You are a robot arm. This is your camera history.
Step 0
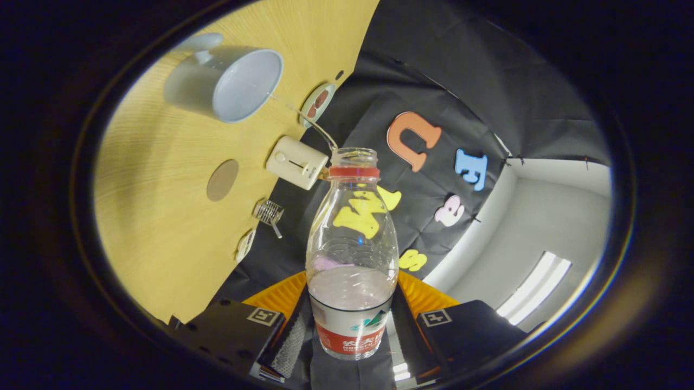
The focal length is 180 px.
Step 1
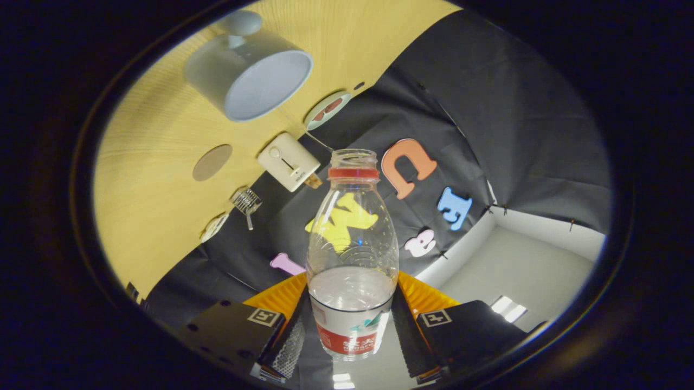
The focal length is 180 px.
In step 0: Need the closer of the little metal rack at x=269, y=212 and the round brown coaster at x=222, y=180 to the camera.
the round brown coaster
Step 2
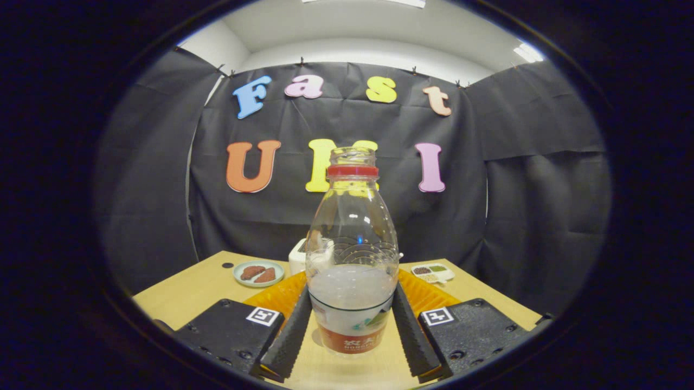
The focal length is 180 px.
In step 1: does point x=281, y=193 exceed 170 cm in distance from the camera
nope
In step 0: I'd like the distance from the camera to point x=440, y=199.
108.4 cm
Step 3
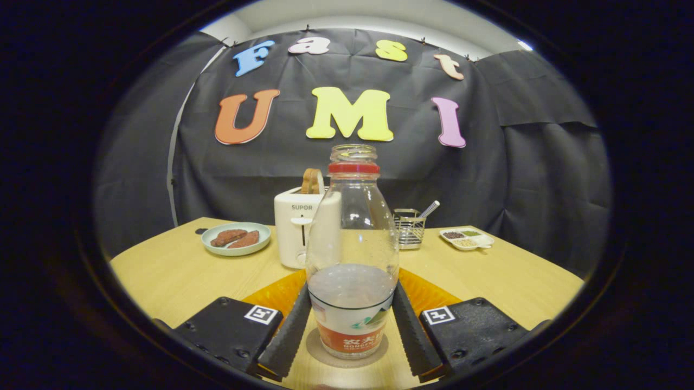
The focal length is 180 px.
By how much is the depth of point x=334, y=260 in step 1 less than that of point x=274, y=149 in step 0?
37.5 cm
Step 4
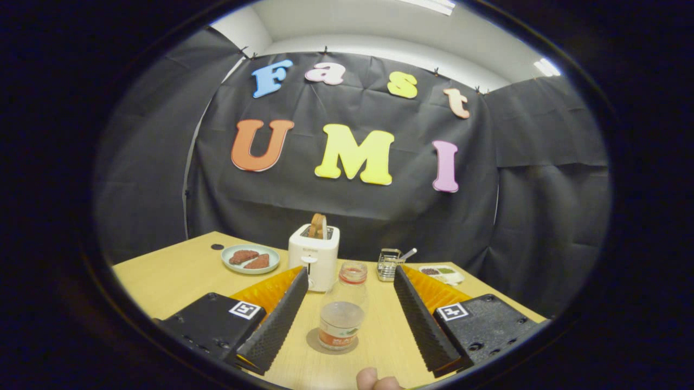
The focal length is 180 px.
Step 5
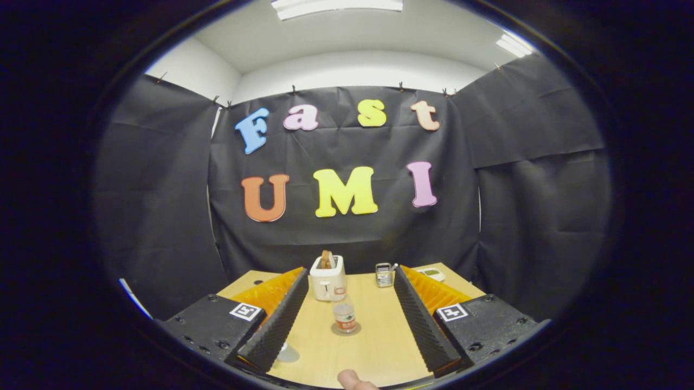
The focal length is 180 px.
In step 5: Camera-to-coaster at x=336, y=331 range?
42.3 cm
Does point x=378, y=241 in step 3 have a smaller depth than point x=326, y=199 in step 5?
yep
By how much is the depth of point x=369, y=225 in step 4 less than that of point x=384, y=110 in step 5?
29.7 cm
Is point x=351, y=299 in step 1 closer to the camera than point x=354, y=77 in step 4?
yep
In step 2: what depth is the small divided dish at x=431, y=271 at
63.1 cm
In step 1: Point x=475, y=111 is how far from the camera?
65.1 cm
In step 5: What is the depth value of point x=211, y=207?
92.5 cm
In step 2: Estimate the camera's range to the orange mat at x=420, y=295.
8.9 cm
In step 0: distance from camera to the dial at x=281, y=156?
46.3 cm
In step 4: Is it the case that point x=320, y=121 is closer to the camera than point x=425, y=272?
nope
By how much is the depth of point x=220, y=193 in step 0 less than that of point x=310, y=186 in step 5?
64.8 cm
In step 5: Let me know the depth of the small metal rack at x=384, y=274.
73.3 cm
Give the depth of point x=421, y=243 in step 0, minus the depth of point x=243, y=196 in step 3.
58.8 cm
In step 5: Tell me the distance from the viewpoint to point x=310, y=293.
67.6 cm
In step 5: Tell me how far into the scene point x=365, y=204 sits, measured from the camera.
99.2 cm
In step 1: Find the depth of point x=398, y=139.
86.6 cm
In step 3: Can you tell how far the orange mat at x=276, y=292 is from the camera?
9.3 cm
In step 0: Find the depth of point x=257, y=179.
54.2 cm
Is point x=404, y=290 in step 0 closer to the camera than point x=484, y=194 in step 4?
yep
